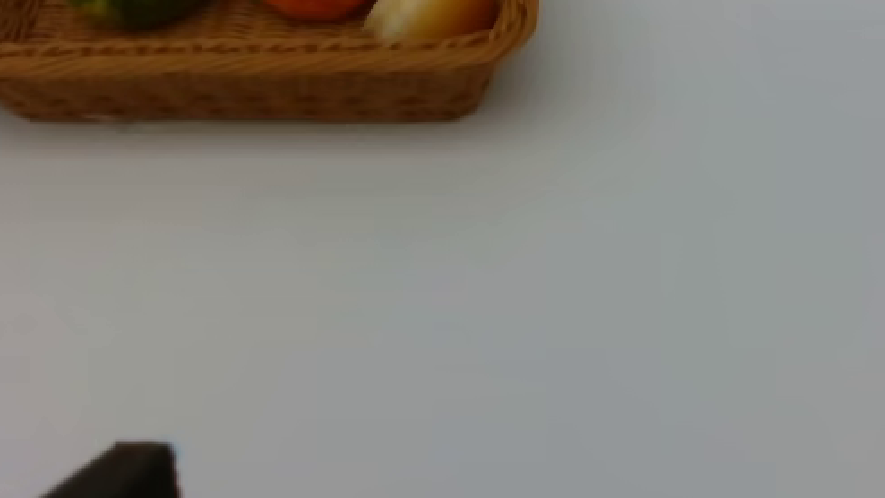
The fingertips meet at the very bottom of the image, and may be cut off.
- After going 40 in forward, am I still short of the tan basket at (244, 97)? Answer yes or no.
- no
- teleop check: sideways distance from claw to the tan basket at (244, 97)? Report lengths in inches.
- 6 in left or so.
